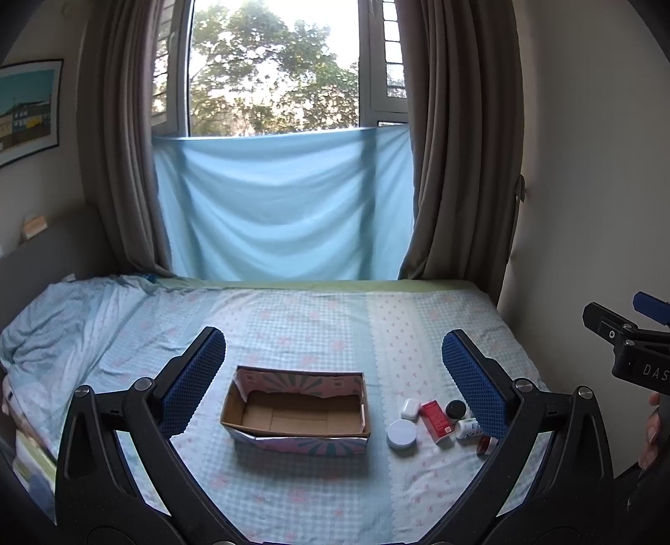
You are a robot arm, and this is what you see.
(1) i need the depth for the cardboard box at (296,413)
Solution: About 54.3 cm.
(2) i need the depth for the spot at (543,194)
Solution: About 71.5 cm.
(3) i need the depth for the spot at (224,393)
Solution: About 57.5 cm.
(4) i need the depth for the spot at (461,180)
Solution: About 87.1 cm.
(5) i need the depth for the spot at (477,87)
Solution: About 68.6 cm.
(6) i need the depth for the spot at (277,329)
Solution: About 81.3 cm.
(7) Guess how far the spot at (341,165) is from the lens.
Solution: Estimated at 106.6 cm.
